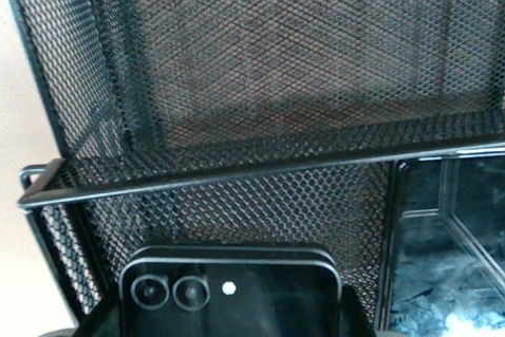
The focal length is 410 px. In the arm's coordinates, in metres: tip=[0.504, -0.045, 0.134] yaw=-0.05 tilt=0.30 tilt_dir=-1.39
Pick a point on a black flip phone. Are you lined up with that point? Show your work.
Black flip phone: at (230, 331)
Spot straight below the gripper: (236, 301)
Error right in the image ≈ -0.002 m
Error up in the image ≈ 0.007 m, after correcting for the viewing angle (in raw pixels, the point is below the landing spot)
Image right, in the arm's axes = (cos(yaw), sin(yaw)) = (cos(-0.05), sin(-0.05)) = (0.999, -0.050)
Image up, in the arm's axes = (-sin(yaw), cos(yaw)) = (0.050, 0.999)
Move = error right × image right + error up × image up = -0.002 × (0.999, -0.050) + 0.007 × (0.050, 0.999) = (-0.002, 0.007) m
Goal = tip + move = (0.504, -0.045) + (-0.002, 0.007) = (0.502, -0.038) m
Distance to move = √((-0.002)² + 0.007²) = 0.007 m
Lined up (within 0.02 m)? 0.007 < 0.02, so yes
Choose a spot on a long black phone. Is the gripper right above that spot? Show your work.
Long black phone: at (471, 257)
Spot straight below the gripper: (236, 301)
Error right in the image ≈ 0.094 m
Error up in the image ≈ 0.017 m
Image right, in the arm's axes = (cos(yaw), sin(yaw)) = (cos(-0.05), sin(-0.05)) = (0.999, -0.050)
Image up, in the arm's axes = (-sin(yaw), cos(yaw)) = (0.050, 0.999)
Move = error right × image right + error up × image up = 0.094 × (0.999, -0.050) + 0.017 × (0.050, 0.999) = (0.095, 0.012) m
Goal = tip + move = (0.504, -0.045) + (0.095, 0.012) = (0.599, -0.033) m
Distance to move = √(0.095² + 0.012²) = 0.096 m
Lined up (within 0.02 m)? 0.096 ≥ 0.02, so no
